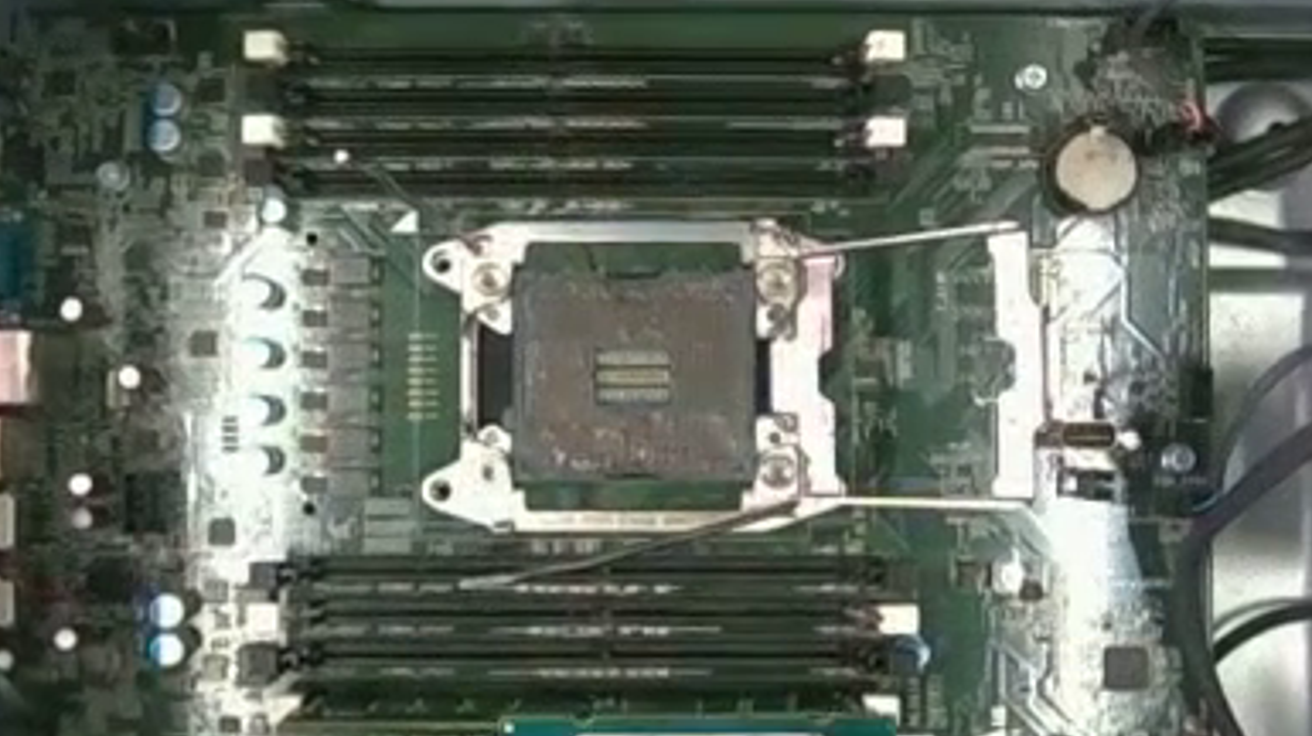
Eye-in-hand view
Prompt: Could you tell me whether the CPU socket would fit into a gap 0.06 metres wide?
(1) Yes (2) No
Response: (2) No

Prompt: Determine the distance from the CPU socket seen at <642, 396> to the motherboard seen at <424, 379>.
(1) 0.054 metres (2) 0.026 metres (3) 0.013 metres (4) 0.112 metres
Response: (1) 0.054 metres

